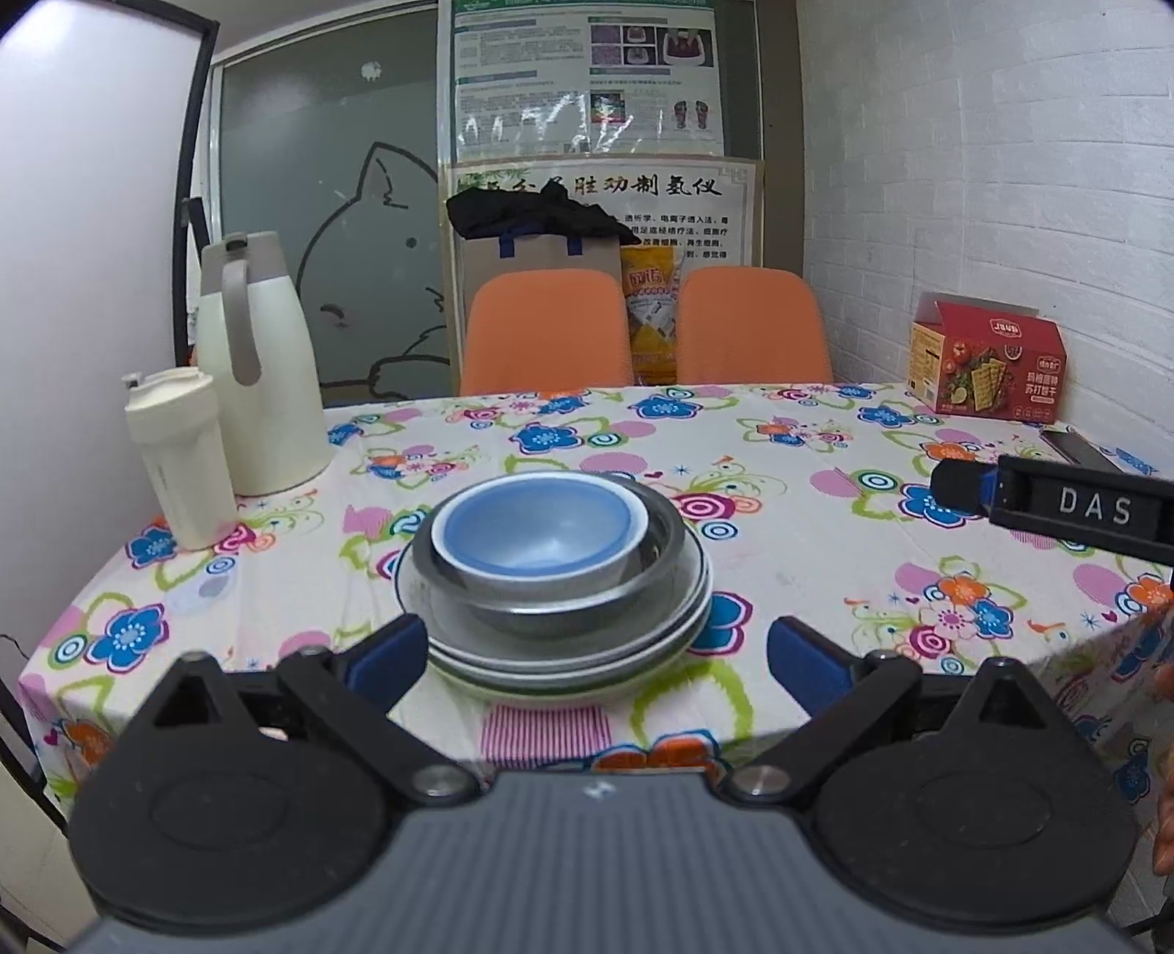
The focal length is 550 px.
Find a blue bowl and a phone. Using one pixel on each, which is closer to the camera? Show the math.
Blue bowl: at (540, 534), depth ≈ 32.0 cm
Phone: at (1070, 445), depth ≈ 51.8 cm
Comparison: 32.0 < 51.8
Closer: blue bowl
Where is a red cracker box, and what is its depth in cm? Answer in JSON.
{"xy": [980, 362], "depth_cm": 60.7}
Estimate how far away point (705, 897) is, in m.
0.039
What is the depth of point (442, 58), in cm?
119.5
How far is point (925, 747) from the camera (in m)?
0.060
